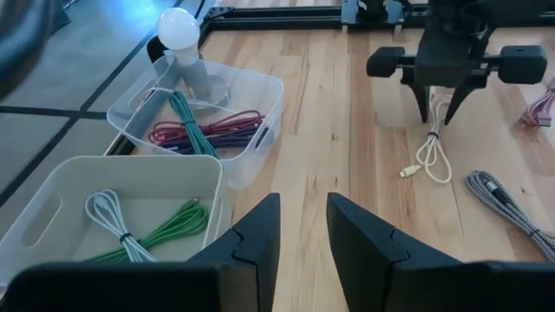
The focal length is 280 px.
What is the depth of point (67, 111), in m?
1.958
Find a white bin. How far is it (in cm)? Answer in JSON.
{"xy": [55, 234], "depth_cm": 30.2}
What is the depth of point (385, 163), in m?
0.369
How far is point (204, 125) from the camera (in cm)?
43.1
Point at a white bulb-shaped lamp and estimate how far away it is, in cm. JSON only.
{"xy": [178, 25], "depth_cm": 38.2}
